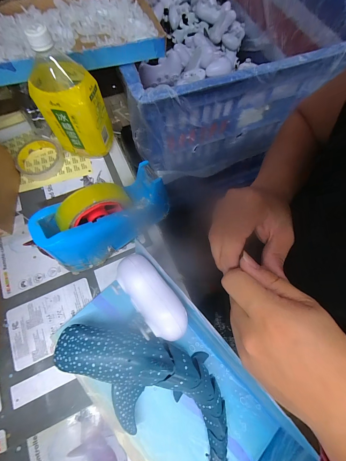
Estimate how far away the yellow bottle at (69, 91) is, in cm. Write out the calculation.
Opposite edges: (26, 28), (106, 155)
Actual size ≈ 25.7 cm
Size in the image = √((106 - 26)² + (155 - 28)²) = 150 px
Focal length ≈ 210 px
Depth = focal length · actual size / size in the image = 210 · 25.7 / 150 = 36.0 cm
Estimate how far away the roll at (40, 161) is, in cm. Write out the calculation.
Opposite edges: (16, 158), (65, 158)
Actual size ≈ 9.7 cm
Size in the image = 65 - 16 = 49 px
Depth = focal length · actual size / size in the image = 210 · 9.7 / 49 = 41.6 cm
